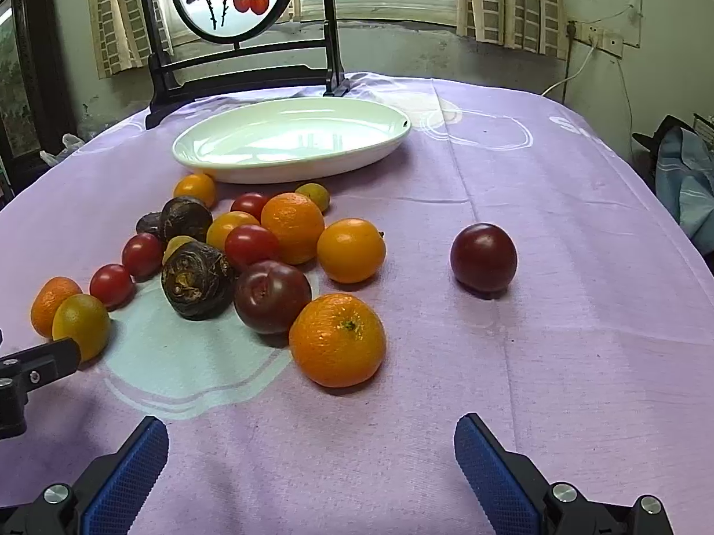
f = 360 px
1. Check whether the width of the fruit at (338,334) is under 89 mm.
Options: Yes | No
Yes
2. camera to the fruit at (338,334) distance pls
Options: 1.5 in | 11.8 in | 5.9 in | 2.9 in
5.9 in
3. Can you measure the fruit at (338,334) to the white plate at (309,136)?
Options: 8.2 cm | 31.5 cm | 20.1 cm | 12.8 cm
31.5 cm
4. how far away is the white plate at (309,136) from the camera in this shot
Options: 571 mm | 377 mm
377 mm
